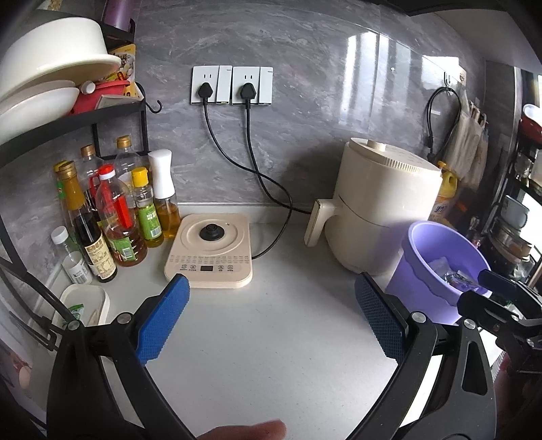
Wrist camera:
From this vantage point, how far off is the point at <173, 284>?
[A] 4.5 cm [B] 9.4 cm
[B]
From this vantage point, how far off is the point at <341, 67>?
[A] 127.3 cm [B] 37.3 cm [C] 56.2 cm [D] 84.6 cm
[B]
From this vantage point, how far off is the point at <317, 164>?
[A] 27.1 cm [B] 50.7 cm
[B]
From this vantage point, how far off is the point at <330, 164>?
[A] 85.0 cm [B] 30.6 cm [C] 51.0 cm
[C]
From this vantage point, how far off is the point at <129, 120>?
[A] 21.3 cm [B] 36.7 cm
[B]
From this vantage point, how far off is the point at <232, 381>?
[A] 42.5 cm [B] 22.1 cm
[B]
